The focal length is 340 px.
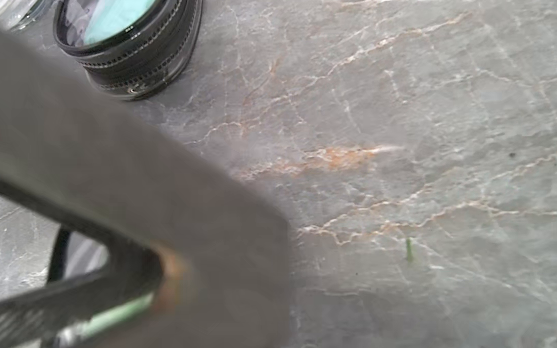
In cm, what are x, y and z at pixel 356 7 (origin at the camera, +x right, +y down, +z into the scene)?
(3.8, -7.9, 19.6)

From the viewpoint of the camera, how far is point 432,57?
6.90 inches

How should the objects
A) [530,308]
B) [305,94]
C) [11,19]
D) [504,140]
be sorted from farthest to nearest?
[11,19] → [305,94] → [504,140] → [530,308]

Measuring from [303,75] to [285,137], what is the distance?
0.034m

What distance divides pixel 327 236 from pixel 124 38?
0.132 m

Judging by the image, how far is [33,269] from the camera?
163 mm

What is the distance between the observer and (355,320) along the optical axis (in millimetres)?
132

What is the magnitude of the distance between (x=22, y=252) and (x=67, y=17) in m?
0.127

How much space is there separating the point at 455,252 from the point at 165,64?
16.1cm

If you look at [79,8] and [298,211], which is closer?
[298,211]

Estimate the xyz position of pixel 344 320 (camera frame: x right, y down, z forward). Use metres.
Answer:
(0.025, 0.053, 0.133)

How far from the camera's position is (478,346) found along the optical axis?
4.90 inches

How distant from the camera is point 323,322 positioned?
0.438ft

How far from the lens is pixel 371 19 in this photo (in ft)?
0.625

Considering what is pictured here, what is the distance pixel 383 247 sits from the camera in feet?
0.467

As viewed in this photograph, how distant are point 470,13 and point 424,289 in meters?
0.122

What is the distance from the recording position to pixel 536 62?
0.543ft

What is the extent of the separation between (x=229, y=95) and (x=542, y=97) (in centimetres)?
13.4

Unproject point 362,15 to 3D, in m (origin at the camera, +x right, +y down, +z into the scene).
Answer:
(0.041, -0.074, 0.193)

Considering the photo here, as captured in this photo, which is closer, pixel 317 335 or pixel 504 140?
pixel 317 335

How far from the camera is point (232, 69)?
0.194 metres

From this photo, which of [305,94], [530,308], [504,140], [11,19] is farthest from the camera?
[11,19]

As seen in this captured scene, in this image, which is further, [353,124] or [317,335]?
[353,124]
